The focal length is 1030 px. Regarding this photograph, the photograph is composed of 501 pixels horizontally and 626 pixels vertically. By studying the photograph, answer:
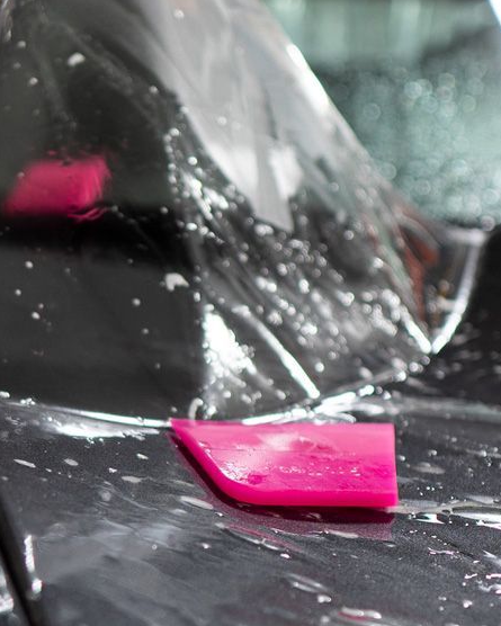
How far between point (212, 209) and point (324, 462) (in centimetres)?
28

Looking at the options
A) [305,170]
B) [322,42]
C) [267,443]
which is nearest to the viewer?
[267,443]

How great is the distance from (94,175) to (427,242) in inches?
17.3

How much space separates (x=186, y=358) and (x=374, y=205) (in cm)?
35

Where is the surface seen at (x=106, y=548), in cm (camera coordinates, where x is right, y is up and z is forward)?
(-7, -12, 51)

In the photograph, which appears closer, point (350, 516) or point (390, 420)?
point (350, 516)

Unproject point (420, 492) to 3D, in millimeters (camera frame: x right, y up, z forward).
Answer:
(108, -114, 649)

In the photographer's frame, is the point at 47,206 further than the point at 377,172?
No

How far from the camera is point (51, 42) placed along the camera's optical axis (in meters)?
0.83

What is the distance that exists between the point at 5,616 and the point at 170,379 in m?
0.32

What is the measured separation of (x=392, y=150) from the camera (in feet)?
4.70

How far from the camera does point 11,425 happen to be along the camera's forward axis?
2.15 feet

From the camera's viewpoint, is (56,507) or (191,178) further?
(191,178)

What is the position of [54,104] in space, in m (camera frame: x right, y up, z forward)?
(-0.16, 0.17, 0.83)

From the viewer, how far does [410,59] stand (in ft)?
5.28

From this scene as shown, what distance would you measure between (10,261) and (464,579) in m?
0.41

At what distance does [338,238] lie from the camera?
95 centimetres

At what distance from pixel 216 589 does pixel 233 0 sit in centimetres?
64

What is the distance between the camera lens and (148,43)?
866mm

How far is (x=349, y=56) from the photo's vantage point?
1615 mm

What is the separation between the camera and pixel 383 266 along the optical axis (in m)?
0.98

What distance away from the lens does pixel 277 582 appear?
507 millimetres

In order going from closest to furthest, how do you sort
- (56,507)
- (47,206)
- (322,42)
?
(56,507), (47,206), (322,42)
